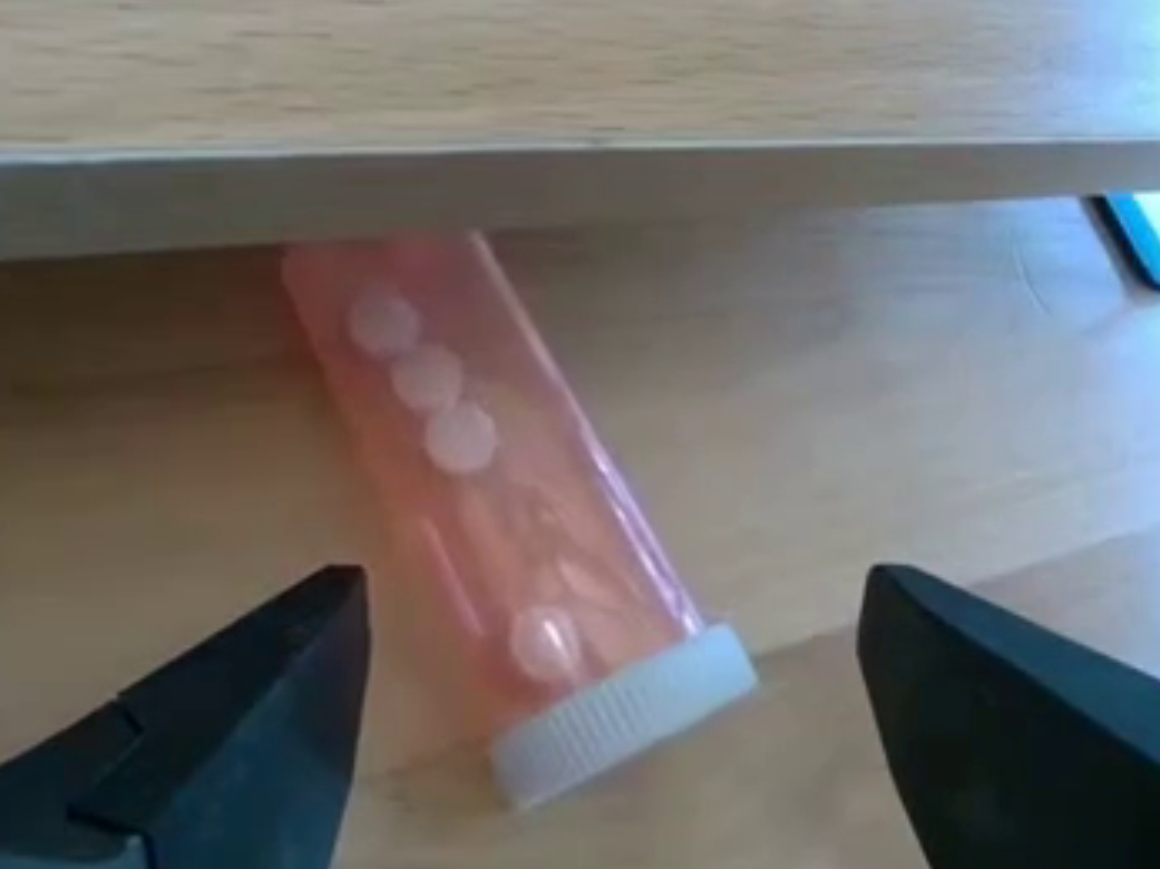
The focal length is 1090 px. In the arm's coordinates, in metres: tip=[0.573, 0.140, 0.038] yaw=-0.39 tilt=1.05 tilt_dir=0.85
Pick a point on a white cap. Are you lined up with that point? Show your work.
White cap: pixel (616, 726)
Going straight down, the gripper lands at: (479, 705)
Offset right in the image ≈ 0.010 m
Offset up in the image ≈ -0.005 m
Image right, in the arm's axes = (cos(yaw), sin(yaw)) = (cos(-0.39), sin(-0.39)) = (0.925, -0.380)
Image up, in the arm's axes = (-sin(yaw), cos(yaw)) = (0.380, 0.925)
Move = offset right · image right + offset up · image up = 0.010 · (0.925, -0.380) + (-0.005) · (0.380, 0.925) = (0.007, -0.008) m
Goal = tip + move = (0.573, 0.140) + (0.007, -0.008) = (0.580, 0.132) m
Distance to move = √(0.007² + (-0.008)²) = 0.011 m
Lined up (within 0.02 m)? 0.011 < 0.02, so yes
